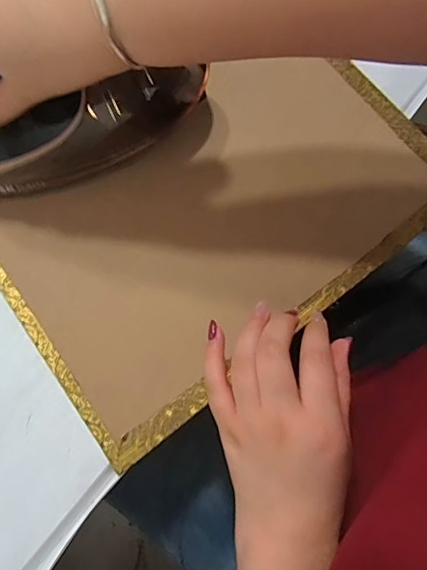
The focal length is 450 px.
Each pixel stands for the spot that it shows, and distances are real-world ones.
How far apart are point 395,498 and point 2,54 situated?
0.326 meters

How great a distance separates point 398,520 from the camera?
0.244 meters

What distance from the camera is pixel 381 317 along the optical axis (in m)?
0.457

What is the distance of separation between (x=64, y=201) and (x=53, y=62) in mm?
153

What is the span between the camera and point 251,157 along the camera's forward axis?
40.3 cm

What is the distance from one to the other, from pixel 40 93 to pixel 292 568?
332mm

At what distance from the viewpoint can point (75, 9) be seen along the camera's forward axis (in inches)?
8.87

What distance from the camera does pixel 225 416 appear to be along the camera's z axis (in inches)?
12.23

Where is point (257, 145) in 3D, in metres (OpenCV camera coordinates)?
(0.040, -0.131, 0.407)

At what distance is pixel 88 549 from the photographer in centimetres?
103.3

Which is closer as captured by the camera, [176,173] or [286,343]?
[286,343]

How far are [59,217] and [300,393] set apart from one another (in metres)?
0.244

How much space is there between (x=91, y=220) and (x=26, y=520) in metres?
0.239

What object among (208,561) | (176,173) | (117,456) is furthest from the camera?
(208,561)

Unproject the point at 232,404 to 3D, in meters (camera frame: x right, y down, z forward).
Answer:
(0.012, 0.077, 0.306)

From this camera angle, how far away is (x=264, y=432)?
29.4 centimetres

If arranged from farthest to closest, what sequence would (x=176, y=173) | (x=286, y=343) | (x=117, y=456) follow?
(x=176, y=173)
(x=117, y=456)
(x=286, y=343)

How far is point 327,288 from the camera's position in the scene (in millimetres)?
382

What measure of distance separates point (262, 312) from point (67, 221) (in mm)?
186

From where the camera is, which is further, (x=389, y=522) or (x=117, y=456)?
(x=117, y=456)

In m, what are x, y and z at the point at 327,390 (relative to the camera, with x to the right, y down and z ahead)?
(0.070, 0.064, 0.290)

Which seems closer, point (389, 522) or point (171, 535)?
point (389, 522)

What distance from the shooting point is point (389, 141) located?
417 mm
